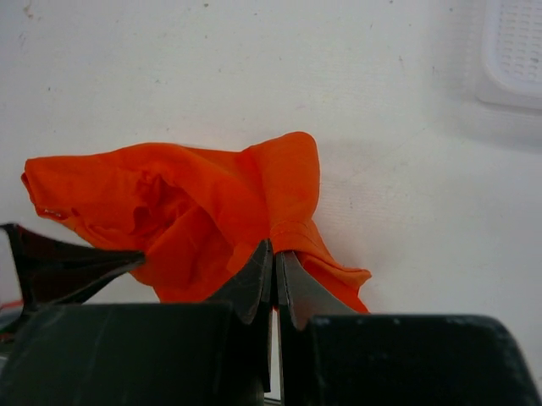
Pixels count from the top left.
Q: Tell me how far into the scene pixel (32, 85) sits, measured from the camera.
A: approximately 465 mm
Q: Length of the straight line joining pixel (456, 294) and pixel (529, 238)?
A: approximately 107 mm
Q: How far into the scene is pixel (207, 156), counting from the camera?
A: approximately 406 mm
